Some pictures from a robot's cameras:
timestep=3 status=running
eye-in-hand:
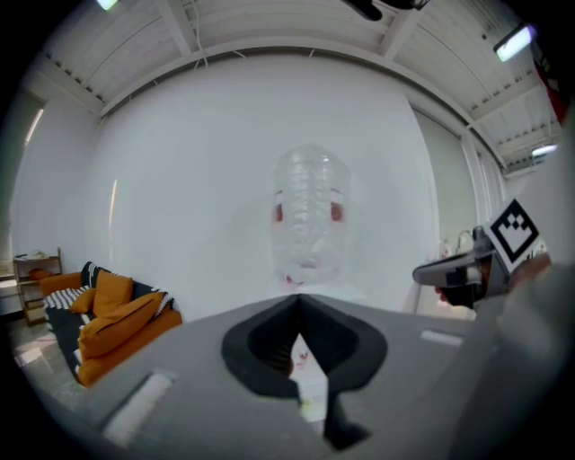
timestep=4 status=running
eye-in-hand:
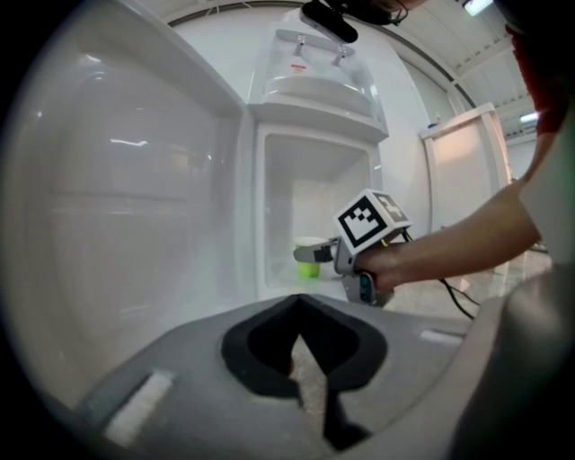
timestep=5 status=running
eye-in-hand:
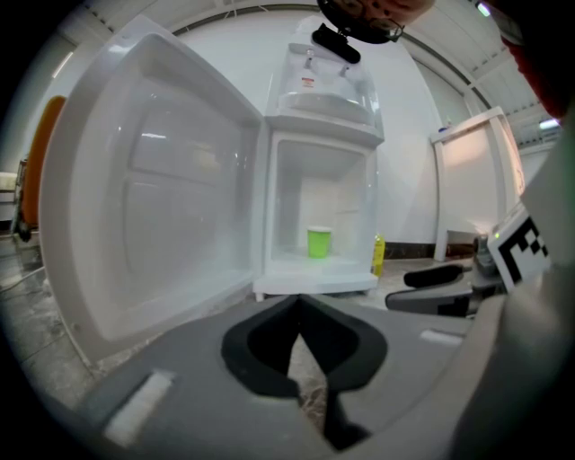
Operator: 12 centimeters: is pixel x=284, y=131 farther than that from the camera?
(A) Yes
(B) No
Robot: (A) Yes
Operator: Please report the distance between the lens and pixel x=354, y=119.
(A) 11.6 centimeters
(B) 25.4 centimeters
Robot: (B) 25.4 centimeters
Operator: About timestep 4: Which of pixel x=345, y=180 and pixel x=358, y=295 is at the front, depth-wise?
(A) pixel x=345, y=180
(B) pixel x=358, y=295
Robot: (B) pixel x=358, y=295
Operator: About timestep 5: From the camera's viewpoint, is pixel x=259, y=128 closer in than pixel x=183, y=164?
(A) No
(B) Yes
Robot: (A) No
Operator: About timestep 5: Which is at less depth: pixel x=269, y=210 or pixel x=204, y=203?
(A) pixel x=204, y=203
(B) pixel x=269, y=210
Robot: (A) pixel x=204, y=203
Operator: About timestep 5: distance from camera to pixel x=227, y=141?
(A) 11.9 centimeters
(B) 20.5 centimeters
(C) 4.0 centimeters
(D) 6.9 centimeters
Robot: (B) 20.5 centimeters
